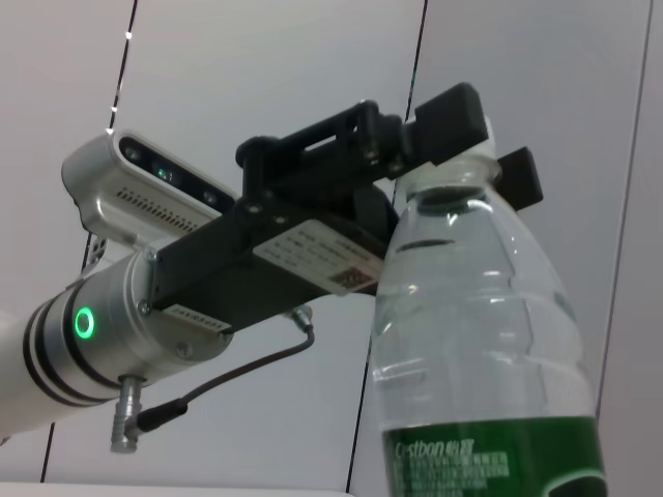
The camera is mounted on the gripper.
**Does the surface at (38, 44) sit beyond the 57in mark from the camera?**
nope

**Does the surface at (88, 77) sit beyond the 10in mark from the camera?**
yep

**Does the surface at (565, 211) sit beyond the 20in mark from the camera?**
yep

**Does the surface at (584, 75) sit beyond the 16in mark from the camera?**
yep

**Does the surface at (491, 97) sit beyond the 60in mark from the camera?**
nope

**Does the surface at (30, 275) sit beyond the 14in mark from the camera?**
yep

